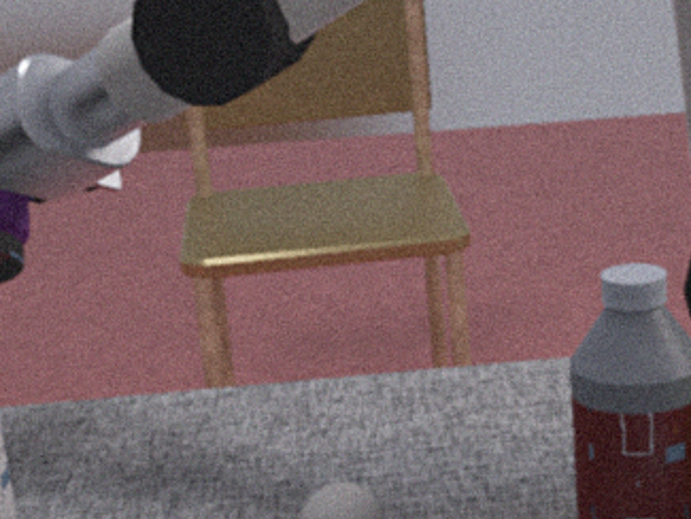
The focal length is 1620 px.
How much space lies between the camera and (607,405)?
72.5 cm

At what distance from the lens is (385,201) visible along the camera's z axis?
2672mm

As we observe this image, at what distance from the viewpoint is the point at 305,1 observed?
0.76m

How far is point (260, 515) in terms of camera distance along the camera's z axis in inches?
33.49
